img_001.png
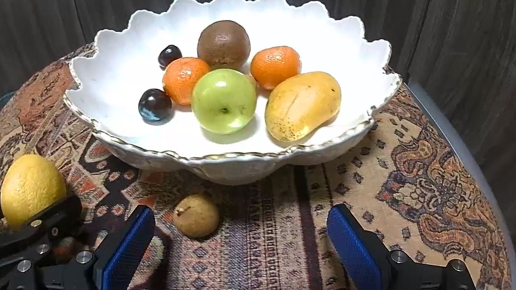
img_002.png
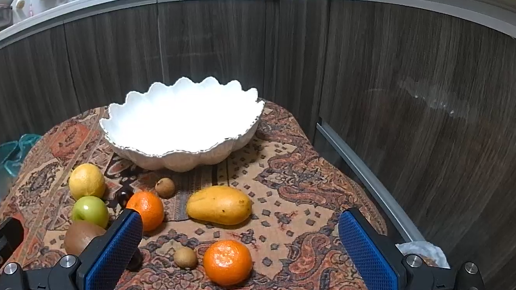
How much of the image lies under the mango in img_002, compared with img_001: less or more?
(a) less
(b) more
a

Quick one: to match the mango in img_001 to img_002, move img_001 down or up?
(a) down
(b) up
a

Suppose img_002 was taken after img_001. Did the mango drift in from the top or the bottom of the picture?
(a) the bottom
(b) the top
b

